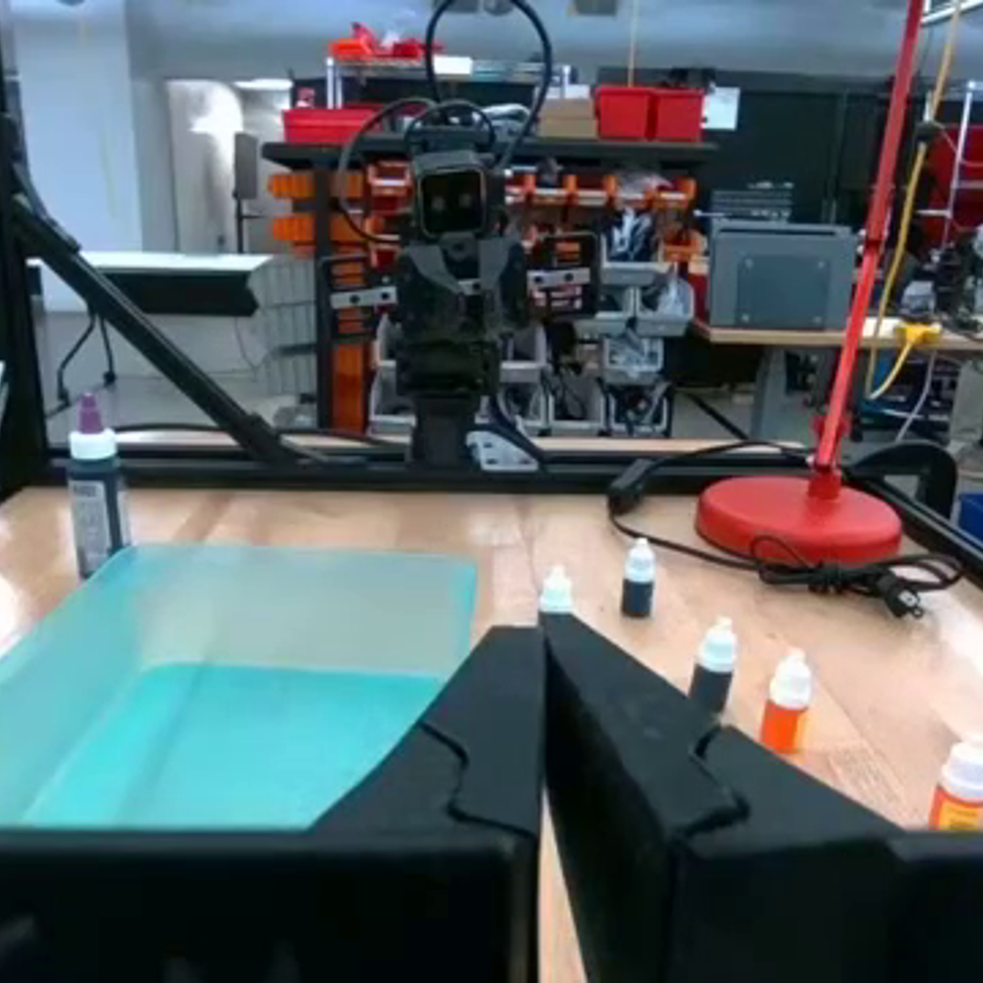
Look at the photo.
(1) Report the distance the white cap at <716, 656> lies ahead of the fingertips along the gripper's heading. I need it in cm.
Solution: 28.2
(2) What lateral correction lines the TCP up with the white cap at <716, 656>, in cm? Count left as positive.
Solution: -11.9
(3) Compute the lateral displacement of the orange bottle at <790, 684> from the center of the fingertips. I need it in cm. Count left as positive.
Solution: -14.4
(4) How far forward is the orange bottle at <790, 684>, measured from the fingertips along where the gripper points, in cm?
Solution: 25.3
(5) wrist cam: the white cap at <716, 656> above or below the jaws' center line, how far
I need it in cm. Use signs: + is up.
Solution: -16.9
